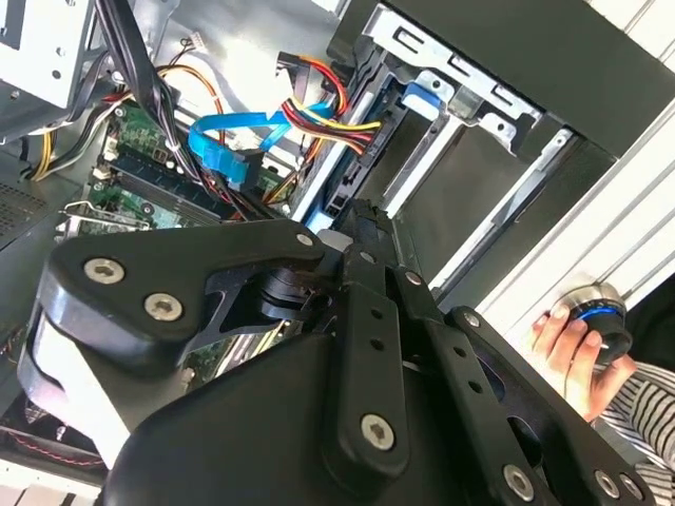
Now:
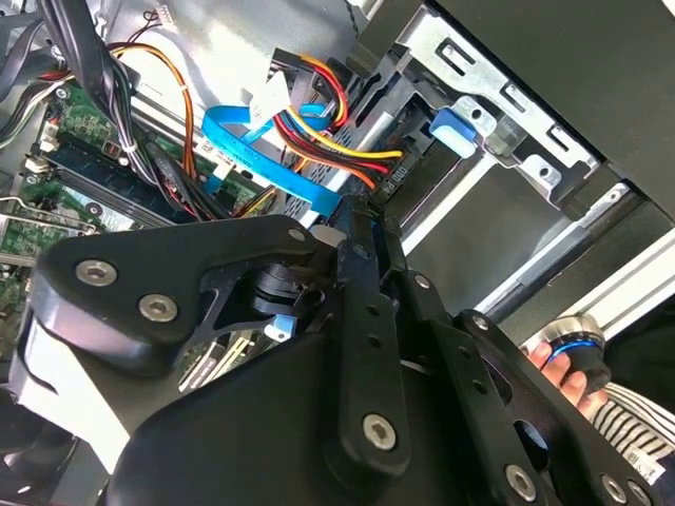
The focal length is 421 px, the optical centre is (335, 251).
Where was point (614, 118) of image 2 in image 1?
[542, 74]
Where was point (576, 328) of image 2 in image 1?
[595, 296]
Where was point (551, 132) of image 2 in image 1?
[494, 91]
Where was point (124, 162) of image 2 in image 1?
[171, 165]
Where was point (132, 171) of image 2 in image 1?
[177, 172]
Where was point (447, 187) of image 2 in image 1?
[424, 148]
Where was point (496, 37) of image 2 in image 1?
[435, 21]
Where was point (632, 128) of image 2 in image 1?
[558, 81]
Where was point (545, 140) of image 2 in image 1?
[492, 98]
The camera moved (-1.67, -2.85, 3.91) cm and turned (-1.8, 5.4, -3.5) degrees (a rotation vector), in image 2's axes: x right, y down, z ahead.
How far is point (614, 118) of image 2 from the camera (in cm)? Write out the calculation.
Match in image 1: (542, 74)
Lens distortion: small
Corrected for the turn = (542, 74) rotated by (1.8, -5.4, 3.5) degrees = (507, 77)
Parallax in x = 507 − 614 = -107 px
Pixels from centre = 507 − 335 = 172 px
Depth = (focal length × move right − pixels from centre × move ahead) / parallax = (421 × (-1.67) − 172 × 3.91) / (-107) = (-703.07 − 672.52) / (-107) = -1375.59 / (-107) = 12.9 cm
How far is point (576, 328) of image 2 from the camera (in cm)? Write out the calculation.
Match in image 1: (595, 296)
Lens distortion: small
Corrected for the turn = (595, 296) rotated by (1.8, -5.4, 3.5) degrees = (540, 294)
Parallax in x = 540 − 576 = -36 px
Pixels from centre = 540 − 335 = 205 px
Depth = (focal length × move right − pixels from centre × move ahead) / parallax = (421 × (-1.67) − 205 × 3.91) / (-36) = (-703.07 − 801.55) / (-36) = -1504.62 / (-36) = 41.8 cm
